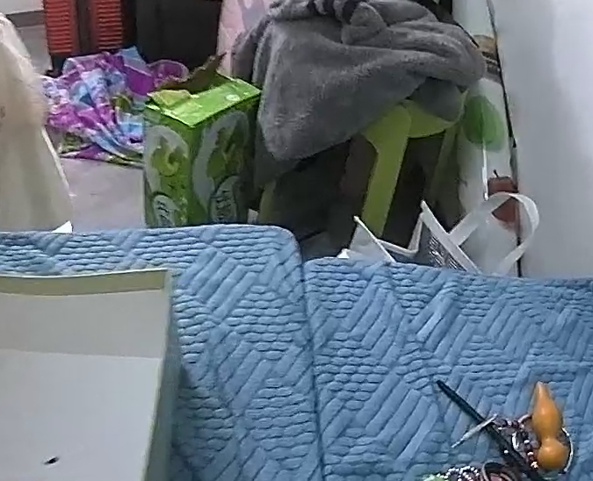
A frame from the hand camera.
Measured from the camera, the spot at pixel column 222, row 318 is 463 mm away.
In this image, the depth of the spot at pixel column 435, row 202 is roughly 1010 mm.
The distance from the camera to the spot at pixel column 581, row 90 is 719 mm.
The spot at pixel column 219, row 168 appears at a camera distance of 932 mm.
